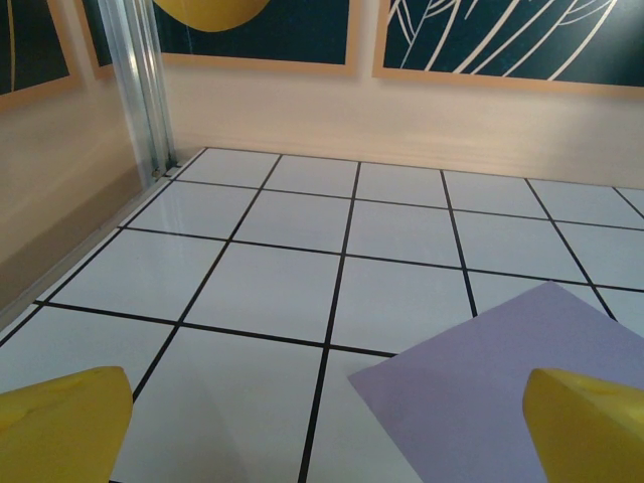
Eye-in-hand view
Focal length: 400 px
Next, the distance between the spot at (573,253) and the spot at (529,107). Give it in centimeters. The straight-line distance between the spot at (573,253) and the spot at (529,107) is 17.9 cm.
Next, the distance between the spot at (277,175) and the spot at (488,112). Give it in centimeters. The straight-line distance between the spot at (277,175) and the spot at (488,112) is 24.9 cm.
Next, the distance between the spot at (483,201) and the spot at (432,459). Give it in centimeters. The straight-line distance between the spot at (483,201) and the spot at (432,459) is 30.1 cm.
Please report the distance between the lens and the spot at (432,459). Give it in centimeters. Relative to the camera, the spot at (432,459) sits at a depth of 19.6 cm.
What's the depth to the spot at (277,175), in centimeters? The range from the camera to the spot at (277,175) is 46.2 cm.
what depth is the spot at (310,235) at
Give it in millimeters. Measured from the camera, the spot at (310,235) is 360 mm away.
